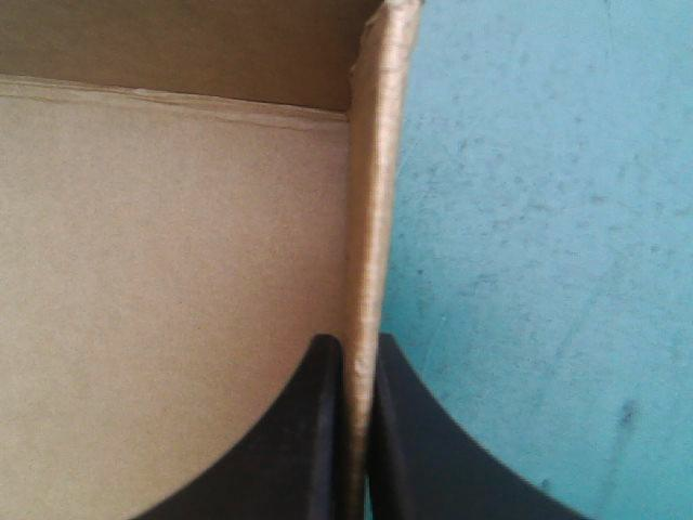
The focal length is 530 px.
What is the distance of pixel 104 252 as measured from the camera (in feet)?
0.562

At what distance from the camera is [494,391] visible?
0.591 ft

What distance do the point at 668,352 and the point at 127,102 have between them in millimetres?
190

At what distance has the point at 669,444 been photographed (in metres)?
0.179

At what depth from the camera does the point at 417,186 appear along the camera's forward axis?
176 mm

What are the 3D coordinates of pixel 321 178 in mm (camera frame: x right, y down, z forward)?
(-8, -18, 167)

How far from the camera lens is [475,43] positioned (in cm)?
17.2

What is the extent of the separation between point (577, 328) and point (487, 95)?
0.082 m

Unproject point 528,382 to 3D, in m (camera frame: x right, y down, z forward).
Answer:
(0.061, 0.049, 0.180)

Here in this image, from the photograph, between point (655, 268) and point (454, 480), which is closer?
point (454, 480)

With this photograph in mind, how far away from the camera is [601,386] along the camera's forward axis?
0.587ft

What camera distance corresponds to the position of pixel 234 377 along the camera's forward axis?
6.89 inches

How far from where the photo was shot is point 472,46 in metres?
0.172

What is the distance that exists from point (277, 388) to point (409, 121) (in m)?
0.097

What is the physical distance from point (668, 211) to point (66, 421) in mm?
208

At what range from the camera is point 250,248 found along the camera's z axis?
17.0 centimetres

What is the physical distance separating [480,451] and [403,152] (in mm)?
115

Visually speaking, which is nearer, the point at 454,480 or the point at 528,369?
the point at 454,480

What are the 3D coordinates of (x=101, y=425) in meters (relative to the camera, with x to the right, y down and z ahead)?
(-0.081, 0.063, 0.179)

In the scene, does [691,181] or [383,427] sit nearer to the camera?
[383,427]

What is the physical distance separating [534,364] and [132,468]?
0.138 m
